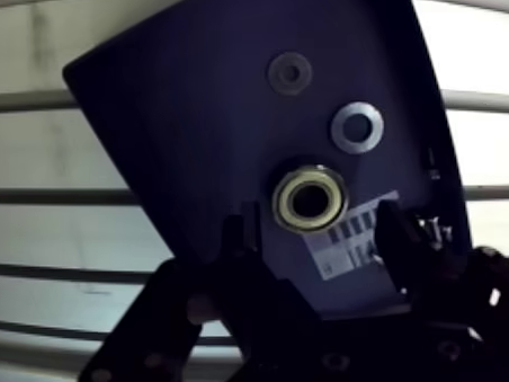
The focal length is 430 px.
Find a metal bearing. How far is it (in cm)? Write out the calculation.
Position in the image: (353, 142)
Endpoints: (356, 101), (356, 153)
Span in pixels = 153 − 101 = 52 px
Actual span ≈ 2.3 cm
Depth = focal length × actual span / span in pixels = 430 × 2.3 / 52 = 19.0 cm
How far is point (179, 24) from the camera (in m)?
0.163
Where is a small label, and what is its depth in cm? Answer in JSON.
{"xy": [342, 247], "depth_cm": 20.9}
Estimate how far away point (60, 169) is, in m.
0.195
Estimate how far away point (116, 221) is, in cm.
20.9
